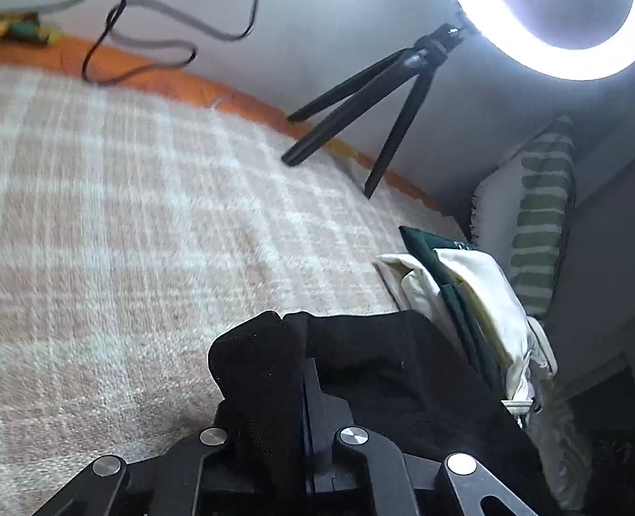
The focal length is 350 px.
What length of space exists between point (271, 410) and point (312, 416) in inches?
0.44

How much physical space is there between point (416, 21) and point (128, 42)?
29.3 centimetres

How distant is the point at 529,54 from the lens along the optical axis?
0.24 meters

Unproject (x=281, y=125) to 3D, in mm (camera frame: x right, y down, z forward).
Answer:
(-34, -132, 331)

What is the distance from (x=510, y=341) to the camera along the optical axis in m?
0.26

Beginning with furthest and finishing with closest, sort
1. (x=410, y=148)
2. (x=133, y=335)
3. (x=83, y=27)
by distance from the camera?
(x=410, y=148), (x=83, y=27), (x=133, y=335)

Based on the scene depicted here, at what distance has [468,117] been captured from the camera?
51.2cm

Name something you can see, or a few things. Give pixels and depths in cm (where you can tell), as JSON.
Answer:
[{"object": "cable", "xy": [196, 22]}, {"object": "striped pillow", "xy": [540, 208], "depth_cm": 62.9}, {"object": "small tripod", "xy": [381, 89], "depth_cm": 27.7}, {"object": "black garment", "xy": [403, 373], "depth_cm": 16.6}]

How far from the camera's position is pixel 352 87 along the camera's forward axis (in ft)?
1.06

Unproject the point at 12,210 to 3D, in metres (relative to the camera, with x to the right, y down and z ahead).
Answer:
(-0.121, -0.022, 0.100)

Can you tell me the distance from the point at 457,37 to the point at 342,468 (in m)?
0.34

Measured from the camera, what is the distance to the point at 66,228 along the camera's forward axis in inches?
4.58

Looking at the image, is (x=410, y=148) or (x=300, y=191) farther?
(x=410, y=148)

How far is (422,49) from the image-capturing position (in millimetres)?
267

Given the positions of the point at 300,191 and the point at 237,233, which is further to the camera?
the point at 300,191

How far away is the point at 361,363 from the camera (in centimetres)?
15.6

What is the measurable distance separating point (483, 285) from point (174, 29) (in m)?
0.35

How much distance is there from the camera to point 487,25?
0.772 feet
